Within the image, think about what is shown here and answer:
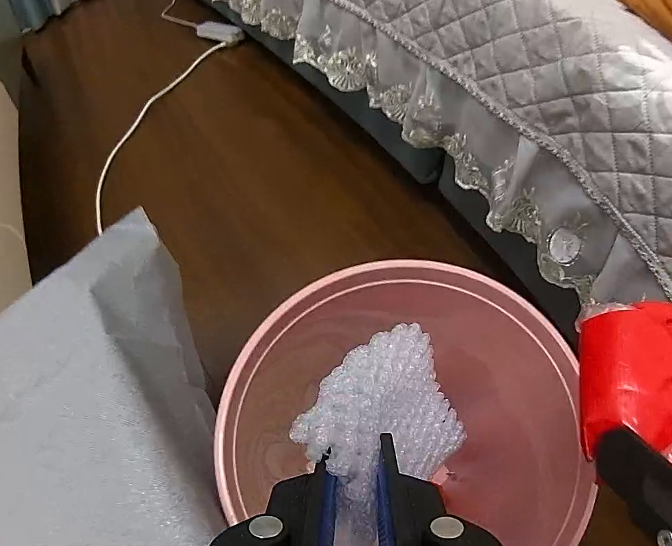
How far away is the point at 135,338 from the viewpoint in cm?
24.7

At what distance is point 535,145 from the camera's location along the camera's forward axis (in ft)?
1.213

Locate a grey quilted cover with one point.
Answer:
(528,52)

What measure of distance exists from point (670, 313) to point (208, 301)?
551 mm

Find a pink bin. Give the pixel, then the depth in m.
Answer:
(247,389), 0.250 m

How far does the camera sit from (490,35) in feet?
1.141

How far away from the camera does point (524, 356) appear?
0.285m

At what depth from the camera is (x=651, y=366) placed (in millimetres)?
99

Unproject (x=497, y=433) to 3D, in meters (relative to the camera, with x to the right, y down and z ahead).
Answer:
(0.151, 0.146, 0.349)

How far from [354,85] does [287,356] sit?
450 mm

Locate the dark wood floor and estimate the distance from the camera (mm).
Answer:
(247, 169), 706 mm

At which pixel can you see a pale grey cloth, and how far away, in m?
(36, 413), 0.194 m

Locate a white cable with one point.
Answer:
[138,113]

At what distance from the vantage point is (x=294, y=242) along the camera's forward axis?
2.056 ft

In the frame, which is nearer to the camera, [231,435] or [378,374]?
[378,374]

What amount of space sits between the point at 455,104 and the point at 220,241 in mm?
388

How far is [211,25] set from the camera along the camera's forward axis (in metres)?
0.966

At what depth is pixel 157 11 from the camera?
1127 millimetres

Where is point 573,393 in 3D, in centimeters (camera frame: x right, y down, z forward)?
(16.3, 7.7, 24.6)

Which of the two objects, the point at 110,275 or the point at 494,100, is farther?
the point at 494,100

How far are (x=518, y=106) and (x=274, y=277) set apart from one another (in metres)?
0.392

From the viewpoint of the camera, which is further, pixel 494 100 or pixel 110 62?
pixel 110 62
